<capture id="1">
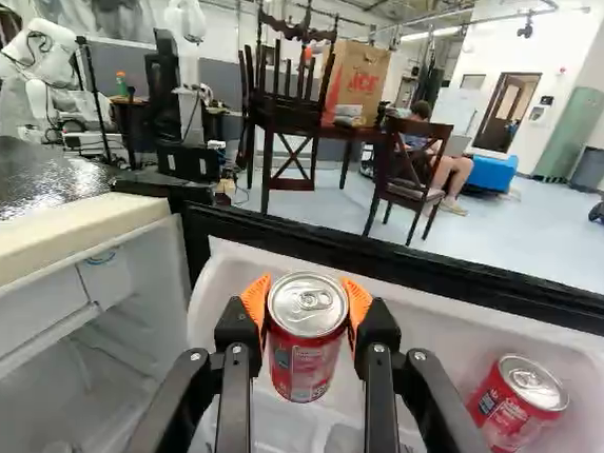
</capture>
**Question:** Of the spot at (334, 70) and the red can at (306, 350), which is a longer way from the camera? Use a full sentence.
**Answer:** For the spot at (334, 70) versus the red can at (306, 350), the deeper object is the spot at (334, 70).

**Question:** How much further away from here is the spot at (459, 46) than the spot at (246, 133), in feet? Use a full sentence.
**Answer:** The front-to-back separation from the spot at (246, 133) back to the spot at (459, 46) is 11.0 feet.

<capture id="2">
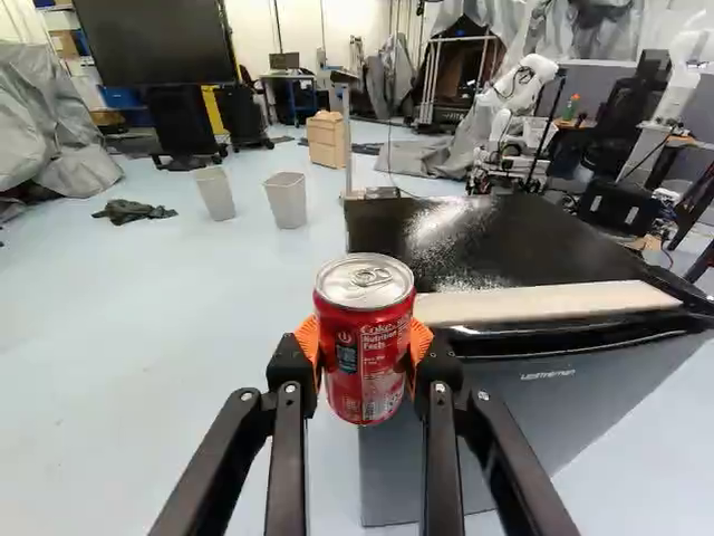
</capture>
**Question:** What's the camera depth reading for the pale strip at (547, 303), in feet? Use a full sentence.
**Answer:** In camera coordinates, the pale strip at (547, 303) has a depth of 1.1 feet.

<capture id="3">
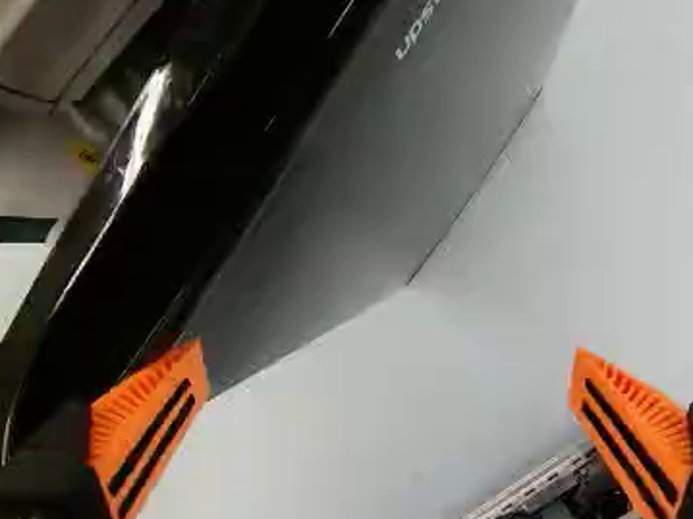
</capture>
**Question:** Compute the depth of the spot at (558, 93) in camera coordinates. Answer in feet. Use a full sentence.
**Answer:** From the viewpoint of this photo, the spot at (558, 93) is 2.7 feet away.

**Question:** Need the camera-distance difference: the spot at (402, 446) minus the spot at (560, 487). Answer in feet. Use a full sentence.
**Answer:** In this image, the spot at (402, 446) is behind the spot at (560, 487) by roughly 0.5 feet.

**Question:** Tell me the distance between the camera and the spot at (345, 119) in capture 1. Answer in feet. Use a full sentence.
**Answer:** The spot at (345, 119) in capture 1 appears at a camera distance of 7.1 feet.

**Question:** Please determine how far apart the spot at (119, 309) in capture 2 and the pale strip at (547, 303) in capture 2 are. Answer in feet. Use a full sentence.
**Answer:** Measured point to point, the spot at (119, 309) in capture 2 and the pale strip at (547, 303) in capture 2 are 6.3 feet apart.

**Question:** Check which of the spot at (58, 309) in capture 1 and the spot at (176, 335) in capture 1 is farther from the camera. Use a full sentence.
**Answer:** As for the spot at (58, 309) in capture 1 and the spot at (176, 335) in capture 1, the farther away is the spot at (176, 335) in capture 1.

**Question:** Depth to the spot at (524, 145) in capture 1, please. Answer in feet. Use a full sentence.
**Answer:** Along the camera's viewing axis, the spot at (524, 145) in capture 1 is 16.2 feet out.

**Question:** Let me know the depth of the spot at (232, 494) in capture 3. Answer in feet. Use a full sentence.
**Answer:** From the lens, the spot at (232, 494) in capture 3 is about 3.3 feet away.

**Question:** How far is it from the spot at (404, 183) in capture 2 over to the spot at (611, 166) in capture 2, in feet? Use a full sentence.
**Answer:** Taking depth into account, the spot at (404, 183) in capture 2 and the spot at (611, 166) in capture 2 are 6.0 feet apart.

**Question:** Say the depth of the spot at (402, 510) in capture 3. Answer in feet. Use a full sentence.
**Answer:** The spot at (402, 510) in capture 3 appears at a camera distance of 3.0 feet.

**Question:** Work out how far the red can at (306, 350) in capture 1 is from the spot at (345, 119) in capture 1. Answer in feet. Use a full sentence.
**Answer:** The distance of the red can at (306, 350) in capture 1 from the spot at (345, 119) in capture 1 is about 7.4 feet.

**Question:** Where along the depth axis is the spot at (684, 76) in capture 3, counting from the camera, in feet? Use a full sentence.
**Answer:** The z-distance from the camera to the spot at (684, 76) in capture 3 is 2.5 feet.

